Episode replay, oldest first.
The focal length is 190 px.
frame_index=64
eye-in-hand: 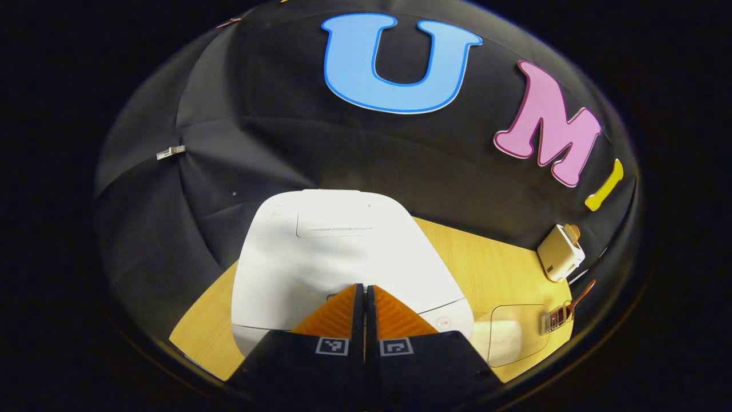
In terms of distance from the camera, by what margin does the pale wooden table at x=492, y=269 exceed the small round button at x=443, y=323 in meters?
0.320 m.
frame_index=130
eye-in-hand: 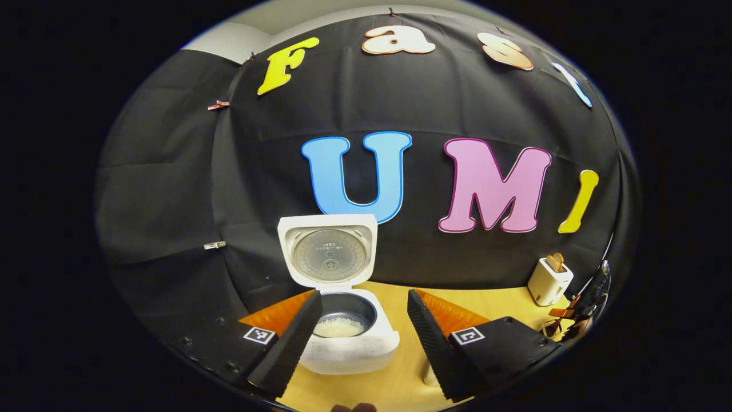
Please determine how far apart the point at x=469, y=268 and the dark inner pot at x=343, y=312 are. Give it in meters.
0.470 m.
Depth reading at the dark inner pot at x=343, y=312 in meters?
0.490 m.
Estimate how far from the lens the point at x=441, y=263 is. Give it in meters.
0.579 m.
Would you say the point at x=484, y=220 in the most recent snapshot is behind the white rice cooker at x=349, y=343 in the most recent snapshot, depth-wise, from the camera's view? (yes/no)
Yes.
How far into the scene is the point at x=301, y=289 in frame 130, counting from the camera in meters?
0.850 m.
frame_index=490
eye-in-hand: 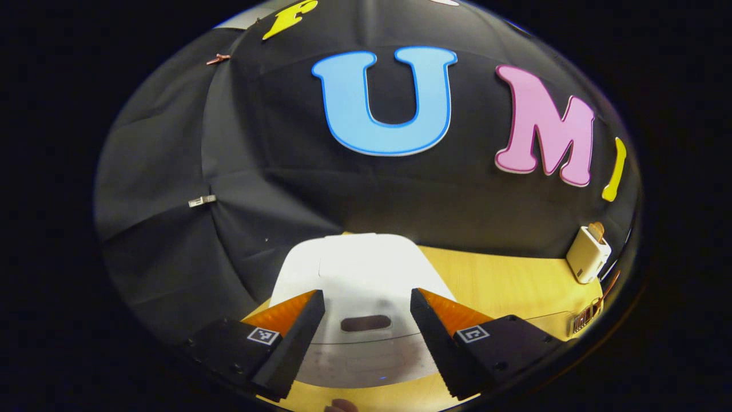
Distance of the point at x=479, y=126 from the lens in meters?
0.294 m.
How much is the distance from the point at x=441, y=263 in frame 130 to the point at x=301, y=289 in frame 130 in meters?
0.719 m.
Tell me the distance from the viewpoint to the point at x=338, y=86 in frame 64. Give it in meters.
0.304 m.
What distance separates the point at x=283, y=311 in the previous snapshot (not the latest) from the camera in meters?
0.102 m.
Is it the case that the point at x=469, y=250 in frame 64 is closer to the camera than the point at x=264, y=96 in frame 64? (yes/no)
No.
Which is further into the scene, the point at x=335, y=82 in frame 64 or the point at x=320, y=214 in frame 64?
The point at x=335, y=82 in frame 64.
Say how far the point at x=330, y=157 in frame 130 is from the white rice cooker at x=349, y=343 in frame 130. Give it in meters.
0.536 m.
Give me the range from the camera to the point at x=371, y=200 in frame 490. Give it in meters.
0.520 m.
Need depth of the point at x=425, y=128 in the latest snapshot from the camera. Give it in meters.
0.337 m.
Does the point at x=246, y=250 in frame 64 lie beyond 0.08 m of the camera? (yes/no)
Yes.
